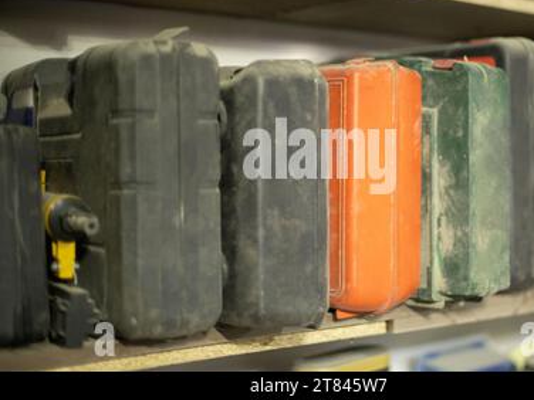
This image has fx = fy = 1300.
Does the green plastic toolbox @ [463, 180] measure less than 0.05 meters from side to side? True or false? False
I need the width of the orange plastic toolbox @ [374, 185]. I'd put it at 0.10 meters.
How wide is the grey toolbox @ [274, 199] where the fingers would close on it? Maybe 0.11 meters.
